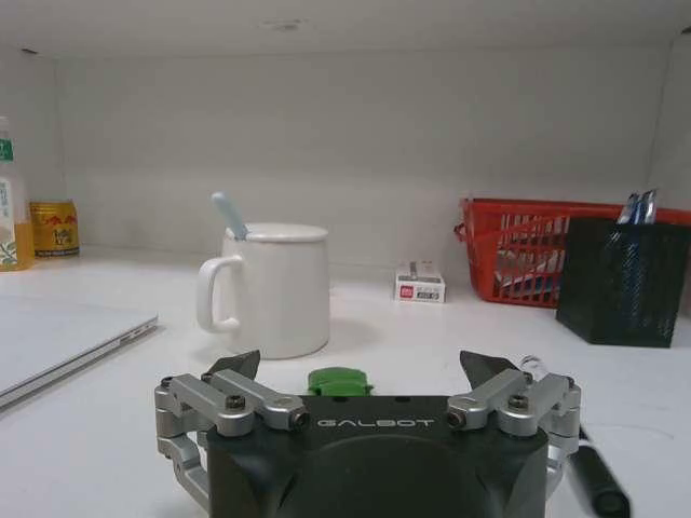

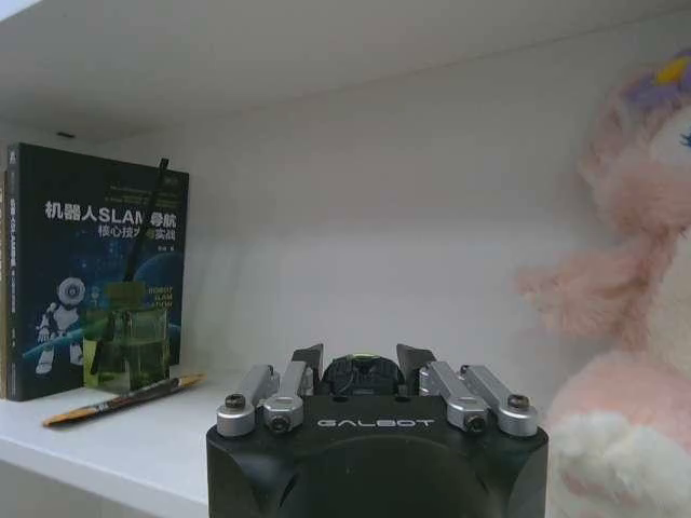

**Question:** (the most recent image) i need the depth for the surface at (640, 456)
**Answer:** About 17 centimeters

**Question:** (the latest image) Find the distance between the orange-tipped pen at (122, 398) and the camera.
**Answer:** About 39 centimeters

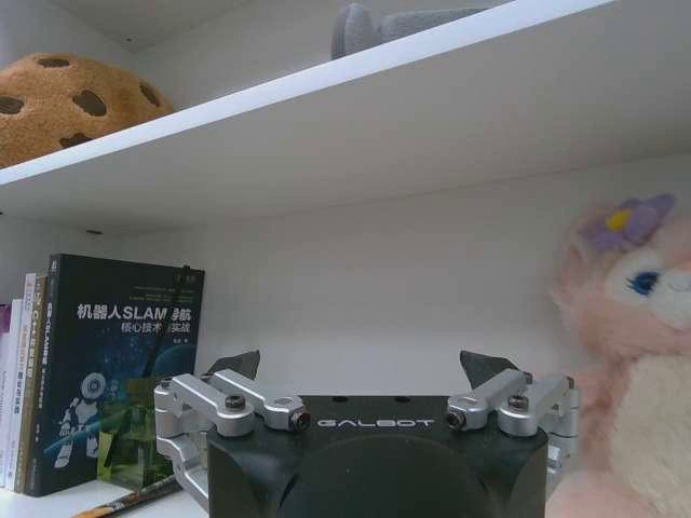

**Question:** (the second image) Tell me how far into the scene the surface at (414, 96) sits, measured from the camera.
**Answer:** About 42 centimeters

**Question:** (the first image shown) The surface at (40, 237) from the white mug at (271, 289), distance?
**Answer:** About 51 centimeters

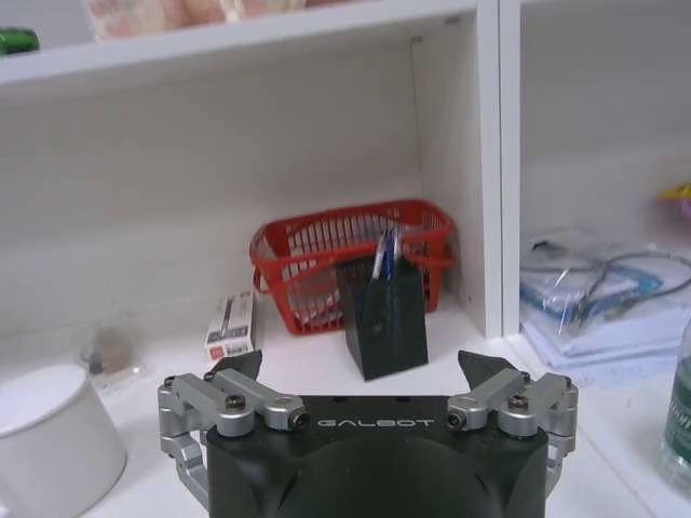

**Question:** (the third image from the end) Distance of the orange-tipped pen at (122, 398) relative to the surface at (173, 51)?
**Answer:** About 32 centimeters

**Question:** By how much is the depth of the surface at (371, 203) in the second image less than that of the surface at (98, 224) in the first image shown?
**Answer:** 34 centimeters

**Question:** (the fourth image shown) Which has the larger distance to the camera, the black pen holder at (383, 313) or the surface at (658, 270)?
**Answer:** The surface at (658, 270)

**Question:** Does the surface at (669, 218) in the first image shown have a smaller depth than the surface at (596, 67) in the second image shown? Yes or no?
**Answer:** No

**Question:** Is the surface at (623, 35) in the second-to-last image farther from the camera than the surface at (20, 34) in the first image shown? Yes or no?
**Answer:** No

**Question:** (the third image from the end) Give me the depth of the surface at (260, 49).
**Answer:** About 37 centimeters

